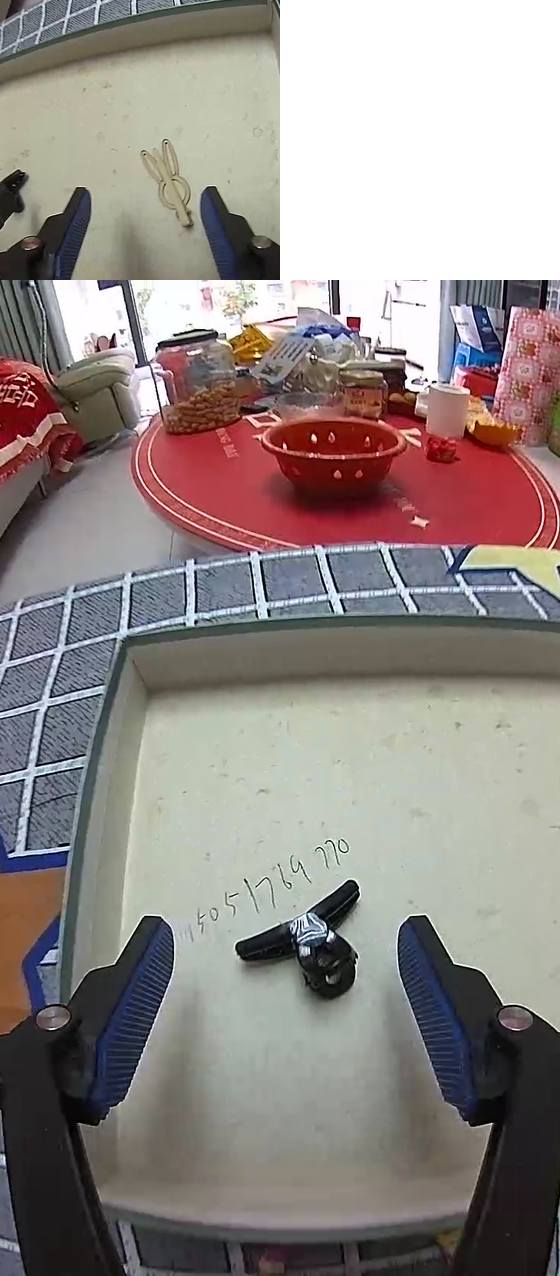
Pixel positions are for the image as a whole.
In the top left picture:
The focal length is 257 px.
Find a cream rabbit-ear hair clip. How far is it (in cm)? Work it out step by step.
Pixel: (170, 182)
Endpoints: (157, 192), (185, 179)
Span in the image = √((185 − 157)² + (192 − 179)²) = 31 px
True span ≈ 1.9 cm
Distance = focal length × true span ÷ span in the image = 257 × 1.9 ÷ 31 = 15.8 cm
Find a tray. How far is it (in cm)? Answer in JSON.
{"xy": [110, 95], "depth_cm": 18.8}
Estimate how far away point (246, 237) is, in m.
0.079
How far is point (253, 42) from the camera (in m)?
0.158
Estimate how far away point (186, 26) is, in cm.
16.2
